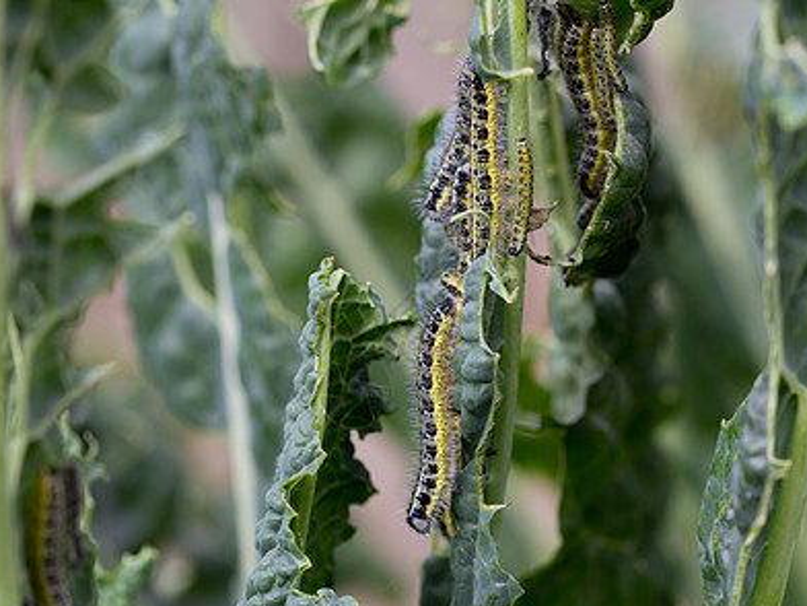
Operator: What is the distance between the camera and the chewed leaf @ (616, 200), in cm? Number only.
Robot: 26.2
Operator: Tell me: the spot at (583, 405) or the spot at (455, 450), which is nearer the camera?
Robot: spot at (455, 450)
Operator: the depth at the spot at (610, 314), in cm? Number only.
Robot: 31.6
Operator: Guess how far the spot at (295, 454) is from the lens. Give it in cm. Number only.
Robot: 26.3
